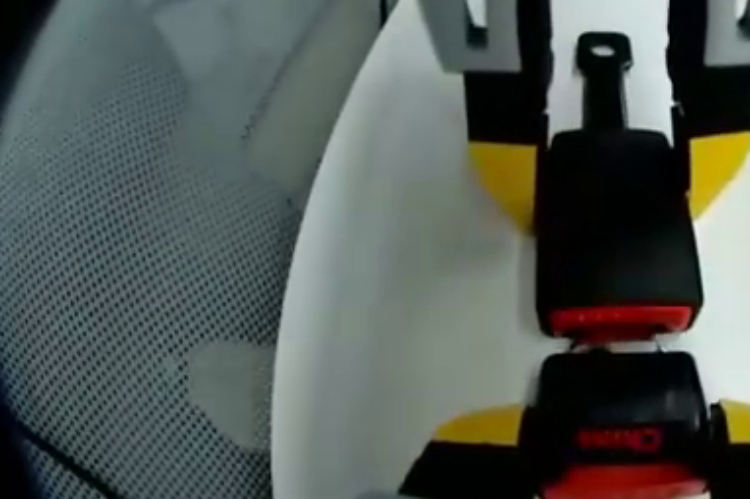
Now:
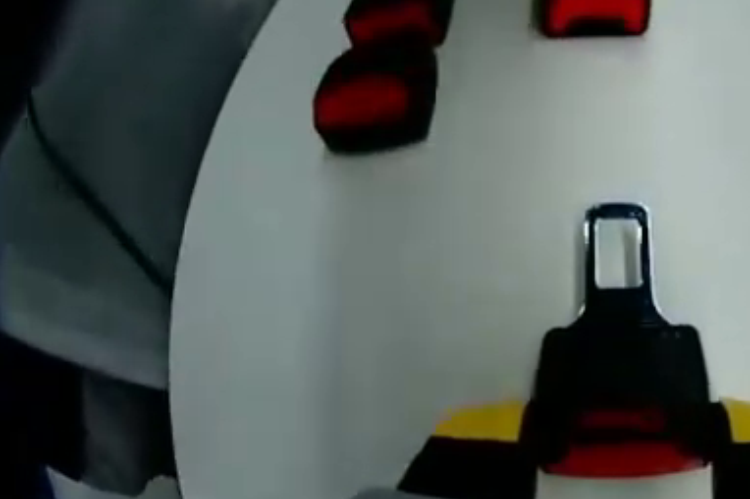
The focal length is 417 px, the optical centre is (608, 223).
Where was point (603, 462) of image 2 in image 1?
moved
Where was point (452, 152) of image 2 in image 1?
hidden
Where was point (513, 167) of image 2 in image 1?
out of view
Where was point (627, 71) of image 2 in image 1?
out of view
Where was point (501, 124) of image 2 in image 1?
out of view
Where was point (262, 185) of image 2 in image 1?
out of view
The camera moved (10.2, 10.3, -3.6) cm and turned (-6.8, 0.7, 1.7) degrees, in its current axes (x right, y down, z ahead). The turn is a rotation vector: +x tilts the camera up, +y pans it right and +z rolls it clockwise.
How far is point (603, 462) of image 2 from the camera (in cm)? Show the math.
Match in image 1: it moved, so can't triangulate
Depth ≈ 10.2 cm
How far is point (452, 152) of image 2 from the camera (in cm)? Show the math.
Match in image 1: hidden, so can't triangulate
Depth ≈ 15.9 cm
